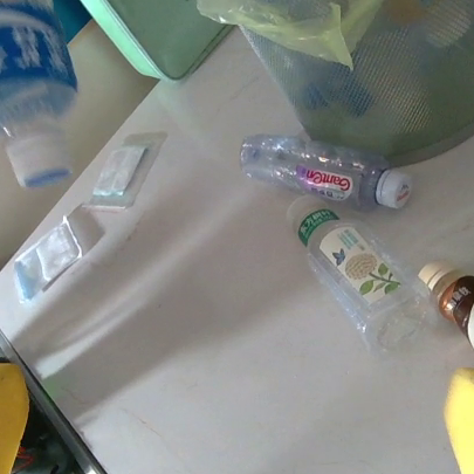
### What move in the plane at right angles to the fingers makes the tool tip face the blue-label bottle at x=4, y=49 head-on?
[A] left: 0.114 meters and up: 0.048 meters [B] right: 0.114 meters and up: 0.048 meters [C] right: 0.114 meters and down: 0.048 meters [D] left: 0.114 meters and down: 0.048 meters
A

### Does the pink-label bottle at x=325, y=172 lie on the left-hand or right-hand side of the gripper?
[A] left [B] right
B

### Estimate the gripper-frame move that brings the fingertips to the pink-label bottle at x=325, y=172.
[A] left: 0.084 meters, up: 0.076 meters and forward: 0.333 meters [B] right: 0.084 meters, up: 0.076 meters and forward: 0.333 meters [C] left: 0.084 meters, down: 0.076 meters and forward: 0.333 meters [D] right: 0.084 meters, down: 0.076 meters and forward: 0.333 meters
D

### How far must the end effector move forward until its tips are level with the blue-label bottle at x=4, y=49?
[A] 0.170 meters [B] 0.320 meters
A

